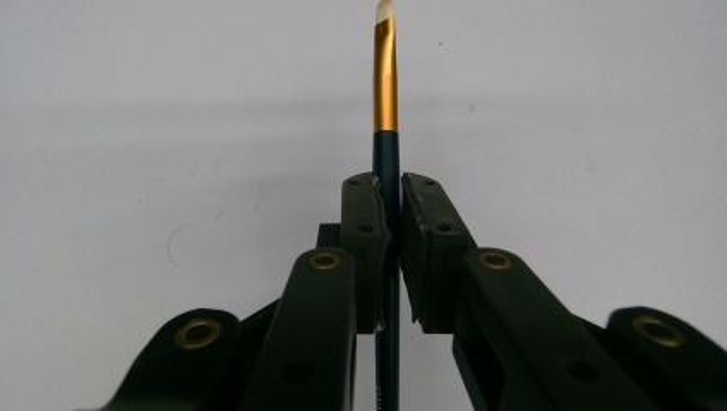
What's nearer the camera in this picture, the surface at <102, 120> or the paintbrush at <386, 103>?
A: the surface at <102, 120>
B: the paintbrush at <386, 103>
=> B
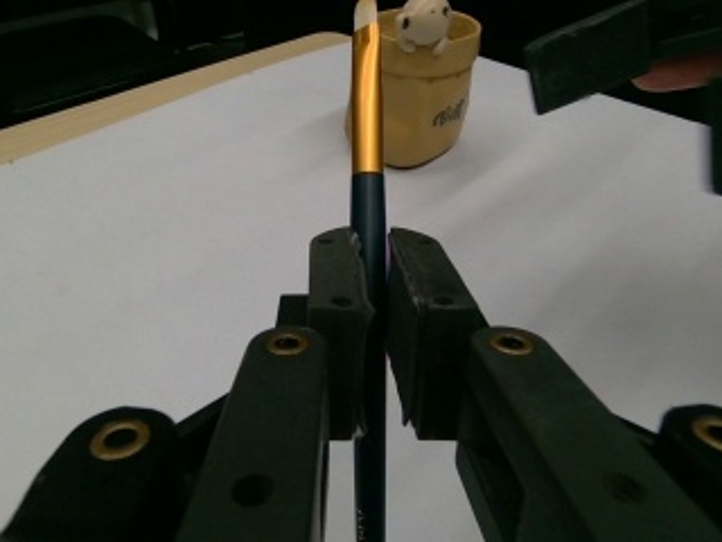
What's nearer the camera in this picture, the tan cup at <418, 95> or the surface at <371, 394>?
A: the tan cup at <418, 95>
B: the surface at <371, 394>
=> B
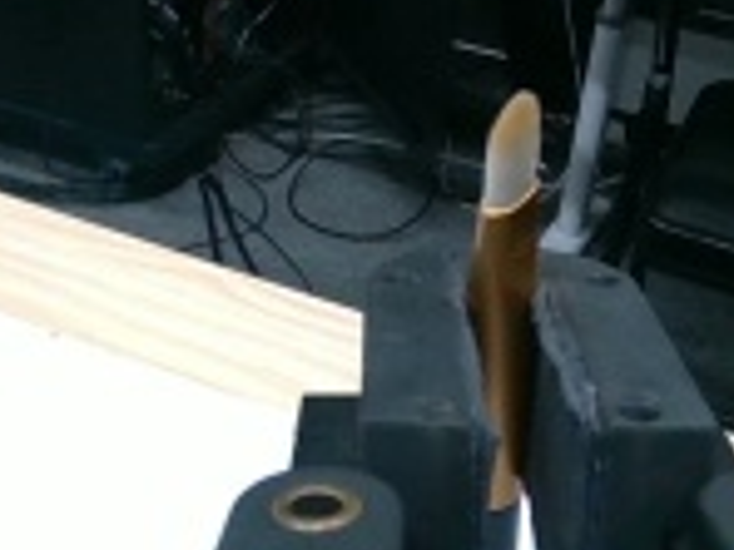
What's nearer the camera in this picture, the surface at <280, 230> or the surface at <76, 299>?
A: the surface at <76, 299>
B: the surface at <280, 230>
=> A
